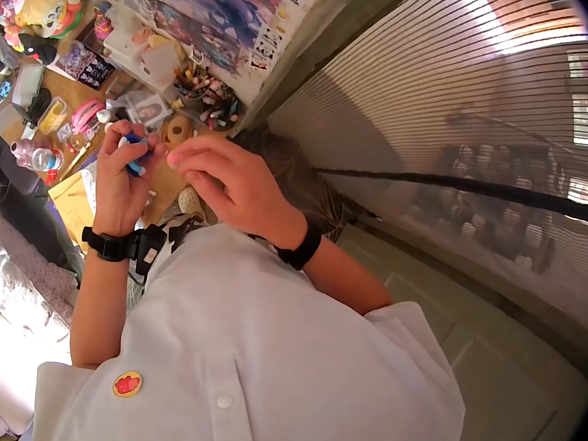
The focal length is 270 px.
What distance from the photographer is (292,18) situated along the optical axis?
0.188 metres

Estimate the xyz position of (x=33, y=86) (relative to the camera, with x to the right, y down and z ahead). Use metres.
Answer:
(-0.700, -0.404, 0.421)

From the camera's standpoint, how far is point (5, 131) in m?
0.425

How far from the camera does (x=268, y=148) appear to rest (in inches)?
55.00

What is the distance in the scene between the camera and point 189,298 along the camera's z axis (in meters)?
0.267

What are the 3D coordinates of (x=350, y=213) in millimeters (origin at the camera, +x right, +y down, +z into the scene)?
(327, -40, 1533)

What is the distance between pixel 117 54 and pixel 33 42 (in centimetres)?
22.0

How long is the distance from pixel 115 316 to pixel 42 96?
2.296ft

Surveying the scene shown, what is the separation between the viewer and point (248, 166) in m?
0.280

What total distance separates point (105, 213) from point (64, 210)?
479 mm

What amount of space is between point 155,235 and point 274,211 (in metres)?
0.157

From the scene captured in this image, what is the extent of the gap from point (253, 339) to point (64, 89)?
0.792 m

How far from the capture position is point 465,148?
4.599 feet

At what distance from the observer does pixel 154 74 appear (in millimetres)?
449

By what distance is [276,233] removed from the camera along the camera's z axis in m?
0.316

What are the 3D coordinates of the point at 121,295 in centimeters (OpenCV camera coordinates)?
(-22.5, 10.3, 29.8)

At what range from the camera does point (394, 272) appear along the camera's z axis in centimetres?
102.4
